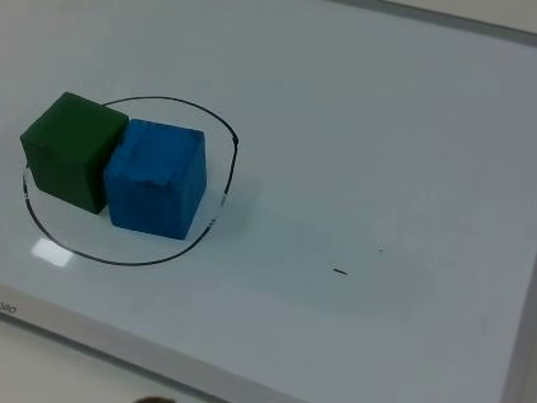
The green cube seen at 70,149 less wide than 9 centimeters? Return a boolean.
Answer:
True
Tell me how far it is between the green cube seen at 70,149 and the blue cube seen at 158,179. (in centimeters) A rough figure will do.
Answer:
6
Let me know the depth of the green cube seen at 70,149. (in centimeters) A rough figure will do.
Answer:
47
